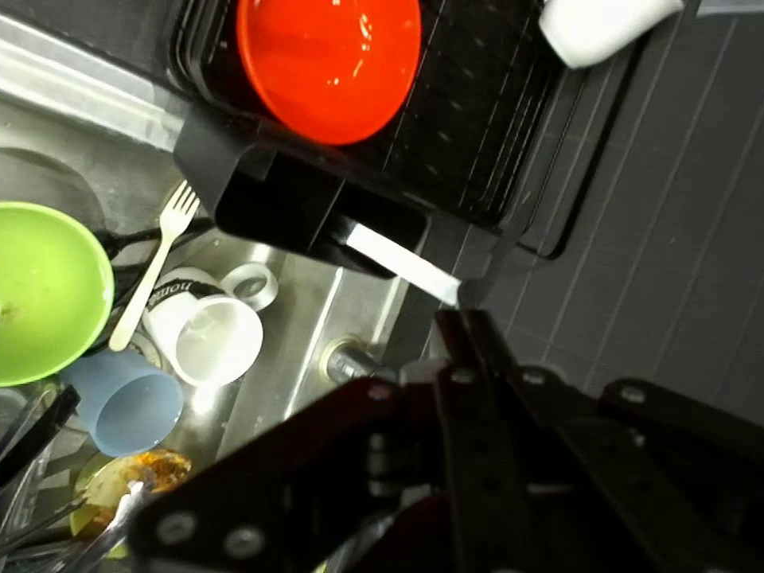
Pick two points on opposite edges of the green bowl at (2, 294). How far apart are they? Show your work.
Actual size ~ 14.4 cm
Opposite edges: (2, 201), (2, 386)
Apparent size = 386 - 201 = 185 px
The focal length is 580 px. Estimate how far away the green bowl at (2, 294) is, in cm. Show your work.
Distance = focal length * actual size / apparent size = 580 * 14.4 / 185 = 45.1 cm
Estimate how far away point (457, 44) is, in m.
0.510
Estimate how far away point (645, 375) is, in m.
0.497
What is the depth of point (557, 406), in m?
0.115
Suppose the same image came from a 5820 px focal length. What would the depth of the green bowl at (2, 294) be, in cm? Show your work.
Distance = focal length * actual size / apparent size = 5820 * 14.4 / 185 = 453.0 cm
